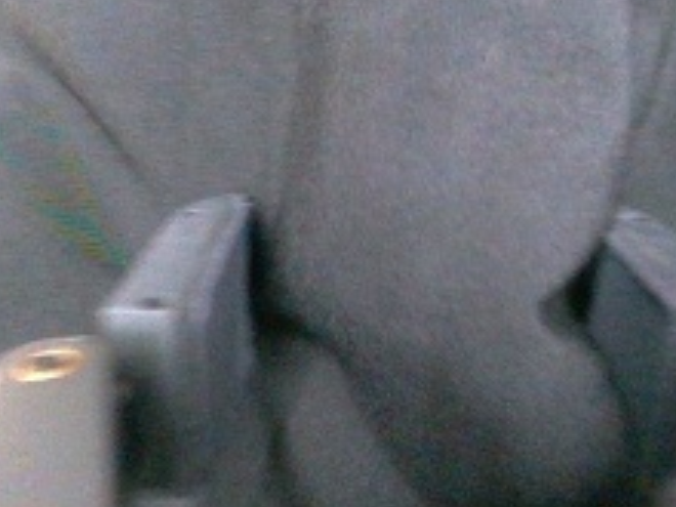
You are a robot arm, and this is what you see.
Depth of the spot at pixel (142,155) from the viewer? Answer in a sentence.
Its depth is about 108 mm.
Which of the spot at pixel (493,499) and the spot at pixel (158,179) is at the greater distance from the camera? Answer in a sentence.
The more distant is the spot at pixel (158,179).
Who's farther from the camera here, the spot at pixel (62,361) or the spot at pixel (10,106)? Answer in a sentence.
It's the spot at pixel (10,106).
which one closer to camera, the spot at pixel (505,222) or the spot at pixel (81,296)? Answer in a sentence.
The spot at pixel (505,222) is the nearer one.
